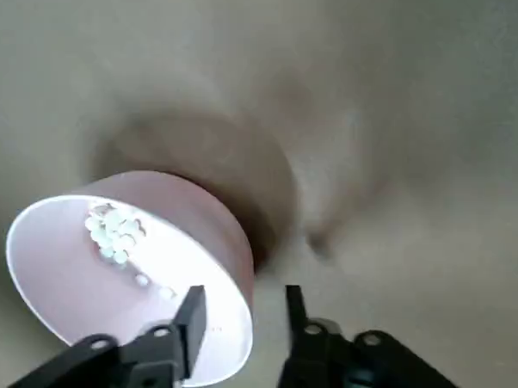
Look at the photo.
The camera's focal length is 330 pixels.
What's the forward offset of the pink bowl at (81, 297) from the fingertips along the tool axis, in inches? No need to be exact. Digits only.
1
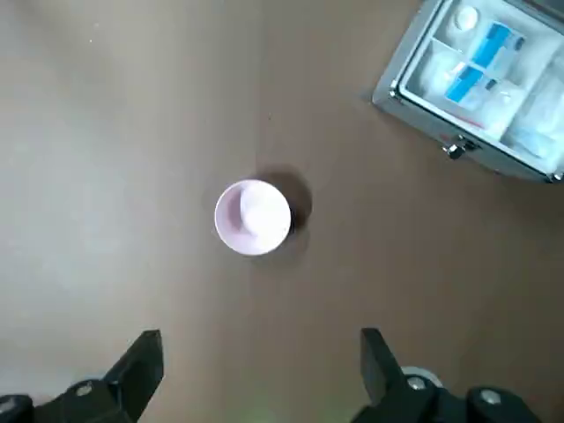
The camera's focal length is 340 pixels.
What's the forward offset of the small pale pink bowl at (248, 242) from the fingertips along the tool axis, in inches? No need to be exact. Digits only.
16
